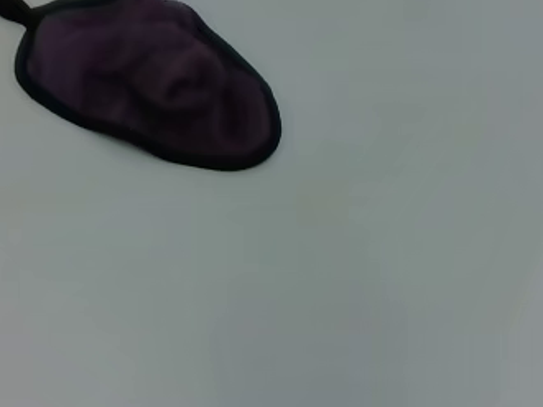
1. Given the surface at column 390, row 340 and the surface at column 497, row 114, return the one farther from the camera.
The surface at column 497, row 114
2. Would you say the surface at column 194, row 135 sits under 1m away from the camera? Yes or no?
Yes
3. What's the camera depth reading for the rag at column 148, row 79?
About 0.586m
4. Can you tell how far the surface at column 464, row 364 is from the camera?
About 0.521m
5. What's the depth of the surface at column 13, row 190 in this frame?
About 0.565m
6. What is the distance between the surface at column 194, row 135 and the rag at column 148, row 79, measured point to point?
About 0.044m
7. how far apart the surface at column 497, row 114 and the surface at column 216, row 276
About 0.206m
